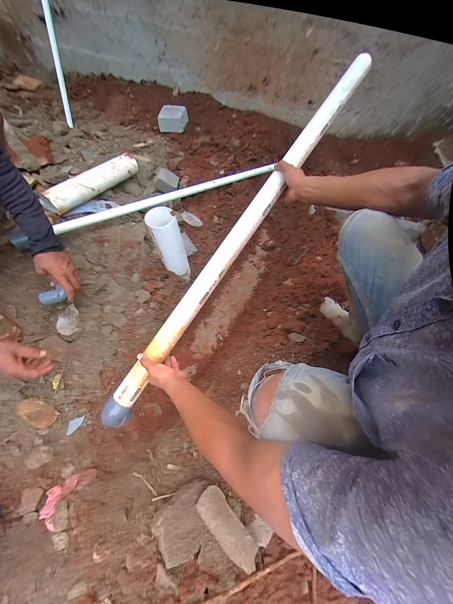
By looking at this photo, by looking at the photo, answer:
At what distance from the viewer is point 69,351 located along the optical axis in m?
0.66

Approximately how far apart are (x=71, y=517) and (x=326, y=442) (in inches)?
28.71

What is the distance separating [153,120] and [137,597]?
2.12 meters

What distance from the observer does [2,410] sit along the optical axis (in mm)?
597

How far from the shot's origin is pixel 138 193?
1020 millimetres

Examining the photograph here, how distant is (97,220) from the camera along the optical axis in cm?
82.3

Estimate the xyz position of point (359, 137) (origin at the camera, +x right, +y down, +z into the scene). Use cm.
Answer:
(87.6, -108.6, 137.0)

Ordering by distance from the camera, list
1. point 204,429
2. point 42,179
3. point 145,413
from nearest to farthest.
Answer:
1. point 204,429
2. point 145,413
3. point 42,179

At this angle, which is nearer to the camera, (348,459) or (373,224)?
(348,459)

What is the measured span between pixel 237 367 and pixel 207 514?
0.36 meters

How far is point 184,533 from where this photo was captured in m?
0.44

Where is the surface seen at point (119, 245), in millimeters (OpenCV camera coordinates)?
(-410, -218, 796)

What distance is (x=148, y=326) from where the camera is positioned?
2.522 ft

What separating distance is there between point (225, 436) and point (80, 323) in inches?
24.44

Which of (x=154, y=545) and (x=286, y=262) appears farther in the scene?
(x=286, y=262)

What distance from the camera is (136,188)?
1.03 meters

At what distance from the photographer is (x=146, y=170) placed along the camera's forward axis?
1025mm

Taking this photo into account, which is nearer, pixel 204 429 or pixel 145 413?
pixel 204 429

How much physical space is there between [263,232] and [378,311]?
0.88 metres

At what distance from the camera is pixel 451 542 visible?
10.9cm

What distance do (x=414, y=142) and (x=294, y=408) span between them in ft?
6.22

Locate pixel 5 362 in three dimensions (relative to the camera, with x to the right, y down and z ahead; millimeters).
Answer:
(-513, 141, 484)

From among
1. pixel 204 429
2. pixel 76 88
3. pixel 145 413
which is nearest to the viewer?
pixel 204 429
